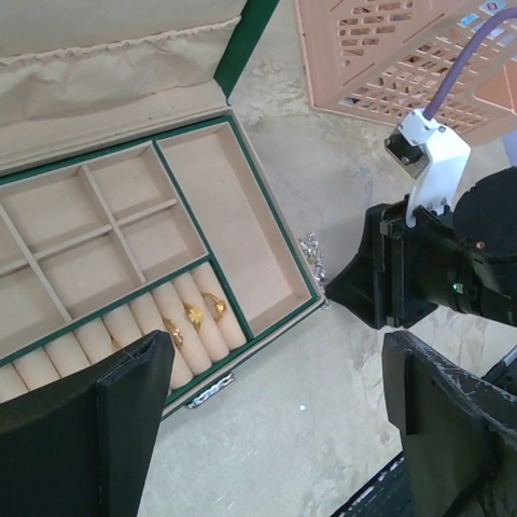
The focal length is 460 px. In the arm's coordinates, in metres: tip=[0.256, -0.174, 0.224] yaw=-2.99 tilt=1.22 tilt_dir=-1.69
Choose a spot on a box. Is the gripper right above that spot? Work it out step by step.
Box: pixel (64, 215)
Spot straight below the gripper: (104, 374)
Offset right in the image: about -0.046 m
Offset up in the image: about 0.087 m
Image right, in the arm's axes = (cos(yaw), sin(yaw)) = (cos(-2.99), sin(-2.99)) = (-0.989, -0.151)
Image up, in the arm's axes = (-sin(yaw), cos(yaw)) = (0.151, -0.989)
Move = offset right * image right + offset up * image up = -0.046 * (-0.989, -0.151) + 0.087 * (0.151, -0.989) = (0.059, -0.079) m
New position = tip + move = (0.256, -0.174) + (0.059, -0.079) = (0.315, -0.253) m
Distance to move = sqrt(0.059^2 + (-0.079)^2) = 0.099 m
Lined up (within 0.02 m)? 0.099 >= 0.02, so no
